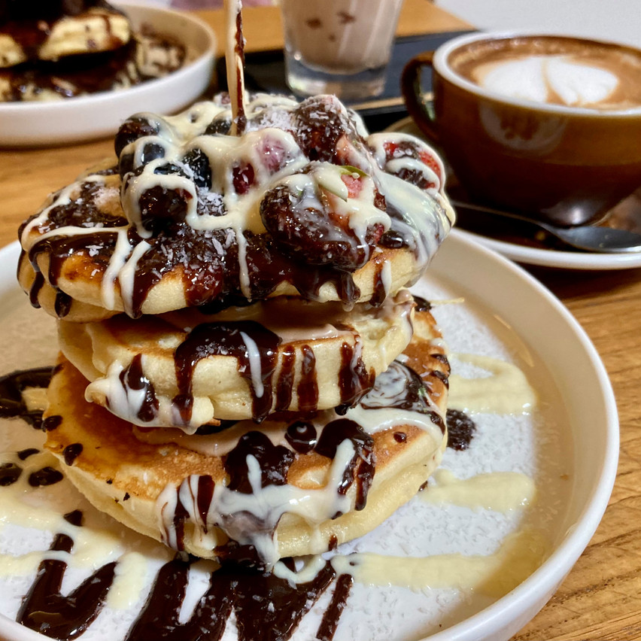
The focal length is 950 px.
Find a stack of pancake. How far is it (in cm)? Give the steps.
Position in the image: (245, 326)
Edges: (241, 557), (253, 99)
Span in pixels = sqrt((253 - 241)^2 + (557 - 99)^2) = 458 px
Physical span ≈ 13.0 cm
Depth = focal length * physical span / span in pixels = 950 * 13.0 / 458 = 27.0 cm
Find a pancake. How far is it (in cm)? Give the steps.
Position in the image: (238, 215)
Edges: (23, 242), (438, 189)
Span in pixels = sqrt((438 - 23)^2 + (242 - 189)^2) = 418 px
Physical span ≈ 11.7 cm
Depth = focal length * physical span / span in pixels = 950 * 11.7 / 418 = 26.6 cm
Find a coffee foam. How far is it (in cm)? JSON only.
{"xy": [567, 72], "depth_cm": 41.4}
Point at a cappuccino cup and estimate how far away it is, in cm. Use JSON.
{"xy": [551, 120], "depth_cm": 37.6}
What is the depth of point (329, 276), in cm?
26.0
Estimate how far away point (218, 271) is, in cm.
25.8
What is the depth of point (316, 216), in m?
0.254
